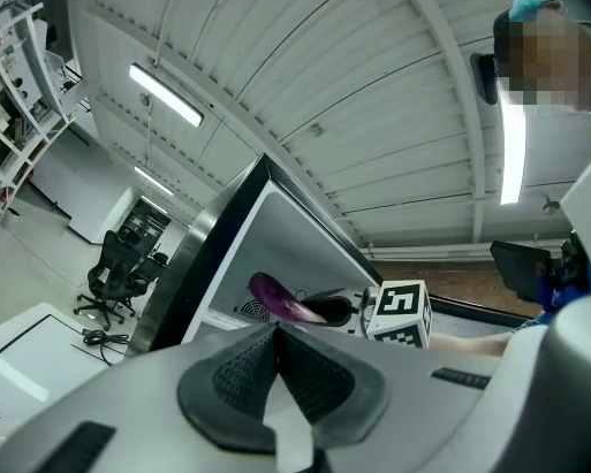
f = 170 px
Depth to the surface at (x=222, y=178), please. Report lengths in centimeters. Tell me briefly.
From the lens, the surface at (x=222, y=178) is about 319.1 centimeters away.

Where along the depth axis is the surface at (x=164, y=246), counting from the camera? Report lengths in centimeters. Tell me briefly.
The depth of the surface at (x=164, y=246) is 342.5 centimeters.

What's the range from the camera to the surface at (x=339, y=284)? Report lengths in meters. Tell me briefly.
The surface at (x=339, y=284) has a depth from the camera of 0.403 meters.

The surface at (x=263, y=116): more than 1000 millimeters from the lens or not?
Yes

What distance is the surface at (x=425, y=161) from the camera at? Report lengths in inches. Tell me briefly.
The distance from the camera to the surface at (x=425, y=161) is 62.1 inches.

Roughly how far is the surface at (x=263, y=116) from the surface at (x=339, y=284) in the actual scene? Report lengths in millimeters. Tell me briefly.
As the crow flies, the surface at (x=263, y=116) to the surface at (x=339, y=284) is 2103 millimeters.

